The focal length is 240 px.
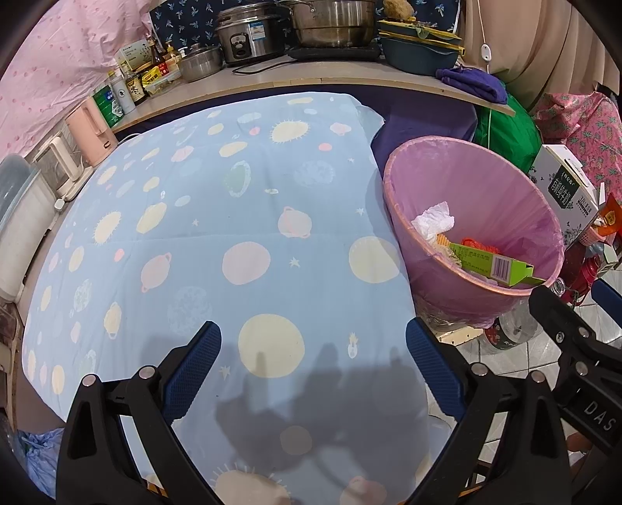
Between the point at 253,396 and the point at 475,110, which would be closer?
the point at 253,396

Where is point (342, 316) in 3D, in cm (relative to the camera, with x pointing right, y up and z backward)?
(2.5, -5.2, -18.9)

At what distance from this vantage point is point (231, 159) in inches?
12.64

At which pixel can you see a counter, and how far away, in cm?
(296, 78), 45.0 cm

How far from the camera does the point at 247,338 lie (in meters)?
0.181

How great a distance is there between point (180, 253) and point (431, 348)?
0.248 m

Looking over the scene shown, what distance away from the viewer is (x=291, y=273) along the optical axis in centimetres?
21.2

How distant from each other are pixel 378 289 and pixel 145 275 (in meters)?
0.246

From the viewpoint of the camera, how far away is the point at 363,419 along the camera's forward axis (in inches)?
5.59

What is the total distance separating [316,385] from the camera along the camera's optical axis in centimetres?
15.9

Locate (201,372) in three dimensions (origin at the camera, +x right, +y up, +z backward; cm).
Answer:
(-4.6, -5.1, -8.4)

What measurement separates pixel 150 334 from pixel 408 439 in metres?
0.245

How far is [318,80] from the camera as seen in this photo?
1.453 ft

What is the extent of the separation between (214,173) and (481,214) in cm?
41.3

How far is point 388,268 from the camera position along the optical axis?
0.690ft

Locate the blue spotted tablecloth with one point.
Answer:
[218,233]

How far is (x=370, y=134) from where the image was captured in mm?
499

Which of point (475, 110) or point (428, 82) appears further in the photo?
point (475, 110)

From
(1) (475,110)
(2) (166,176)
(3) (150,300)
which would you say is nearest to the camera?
(3) (150,300)
